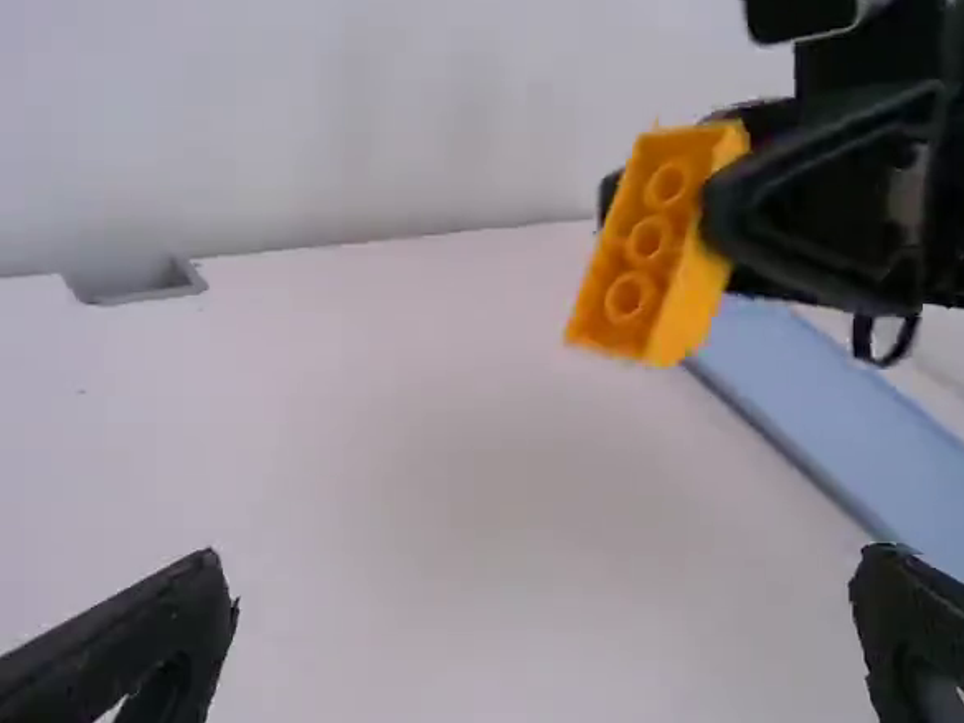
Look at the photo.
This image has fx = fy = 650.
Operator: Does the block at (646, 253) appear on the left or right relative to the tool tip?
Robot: Right.
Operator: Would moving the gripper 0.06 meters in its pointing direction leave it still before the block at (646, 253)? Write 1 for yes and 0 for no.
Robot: 1
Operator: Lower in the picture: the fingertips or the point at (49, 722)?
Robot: The point at (49, 722).
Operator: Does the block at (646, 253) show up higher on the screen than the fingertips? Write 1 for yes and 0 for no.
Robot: 1.
